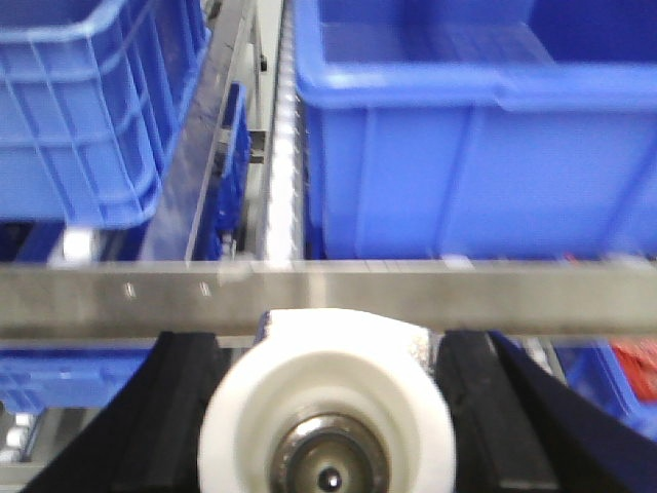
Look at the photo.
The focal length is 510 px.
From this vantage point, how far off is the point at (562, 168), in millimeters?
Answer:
355 mm
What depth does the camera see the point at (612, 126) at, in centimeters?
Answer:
33.4 cm
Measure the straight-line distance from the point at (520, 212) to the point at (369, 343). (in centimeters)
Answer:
32.1 cm
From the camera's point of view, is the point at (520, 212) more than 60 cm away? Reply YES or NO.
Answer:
NO
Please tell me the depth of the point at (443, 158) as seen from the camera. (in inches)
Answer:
13.1 in
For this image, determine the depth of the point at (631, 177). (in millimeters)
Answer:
372 mm
